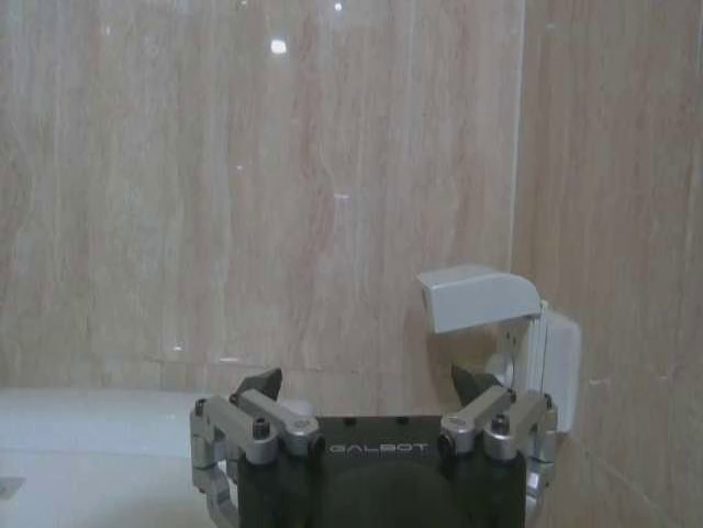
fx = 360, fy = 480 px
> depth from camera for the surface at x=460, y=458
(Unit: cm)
About 12.0 centimetres
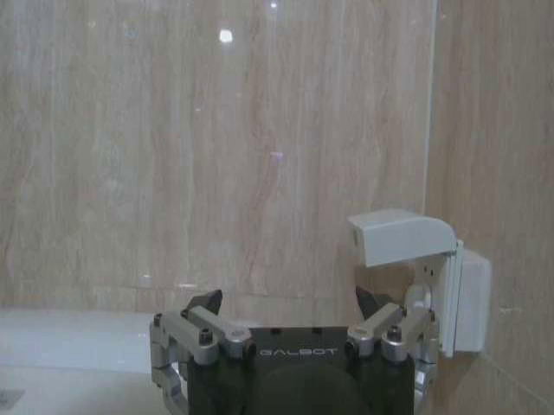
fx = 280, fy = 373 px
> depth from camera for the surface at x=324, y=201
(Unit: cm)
About 43.7 centimetres
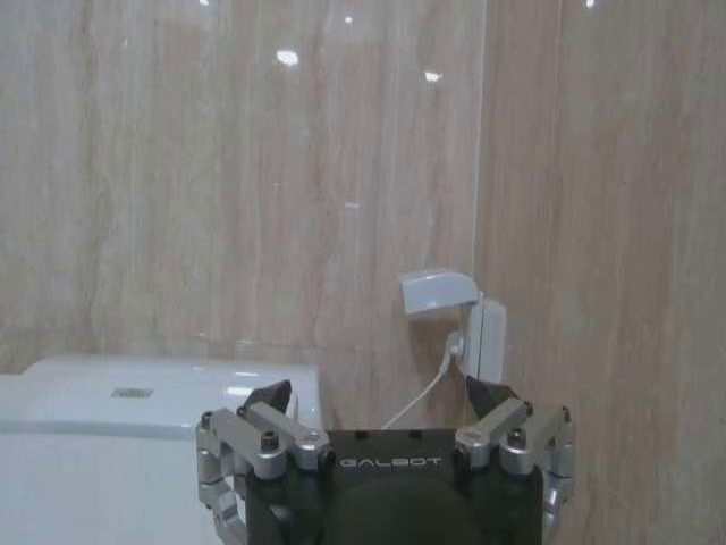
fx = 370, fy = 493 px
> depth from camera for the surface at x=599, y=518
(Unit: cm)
About 30.6 centimetres
